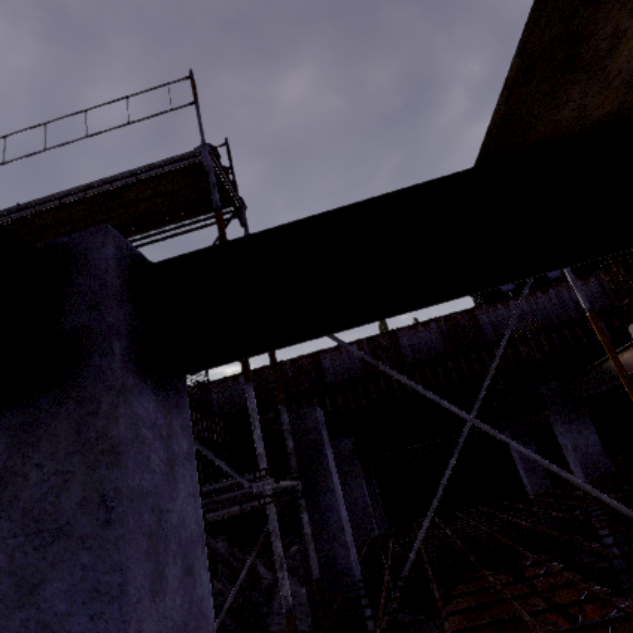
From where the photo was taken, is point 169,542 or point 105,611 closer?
point 105,611

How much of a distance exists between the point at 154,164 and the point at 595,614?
9.85 meters

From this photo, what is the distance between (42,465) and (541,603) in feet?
18.2

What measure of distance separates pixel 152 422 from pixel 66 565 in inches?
18.9

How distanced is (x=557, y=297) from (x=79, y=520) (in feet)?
74.8

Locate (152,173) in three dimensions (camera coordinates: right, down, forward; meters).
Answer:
(-2.08, -1.85, 5.83)

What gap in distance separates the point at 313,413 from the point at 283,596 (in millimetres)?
2487

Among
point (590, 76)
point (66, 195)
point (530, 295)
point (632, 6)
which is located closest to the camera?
point (632, 6)

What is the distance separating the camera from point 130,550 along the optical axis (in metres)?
1.45

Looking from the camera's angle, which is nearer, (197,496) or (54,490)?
(54,490)

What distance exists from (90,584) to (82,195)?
18.3 ft

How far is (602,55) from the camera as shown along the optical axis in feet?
4.45

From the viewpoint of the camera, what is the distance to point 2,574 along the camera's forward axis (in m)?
1.46

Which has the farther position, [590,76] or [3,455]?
[3,455]

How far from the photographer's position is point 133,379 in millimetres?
1702

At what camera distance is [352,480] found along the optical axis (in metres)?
10.9

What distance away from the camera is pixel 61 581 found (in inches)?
56.2

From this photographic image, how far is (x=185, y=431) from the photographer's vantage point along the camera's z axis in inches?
80.5

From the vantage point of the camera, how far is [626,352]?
24.7 ft

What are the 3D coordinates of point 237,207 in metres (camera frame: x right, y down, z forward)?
(-1.22, -1.72, 7.14)

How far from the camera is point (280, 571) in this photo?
428 centimetres

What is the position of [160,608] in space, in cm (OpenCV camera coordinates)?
(-47, 86, 154)

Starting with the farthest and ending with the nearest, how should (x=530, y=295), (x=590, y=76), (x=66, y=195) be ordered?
(x=530, y=295) → (x=66, y=195) → (x=590, y=76)
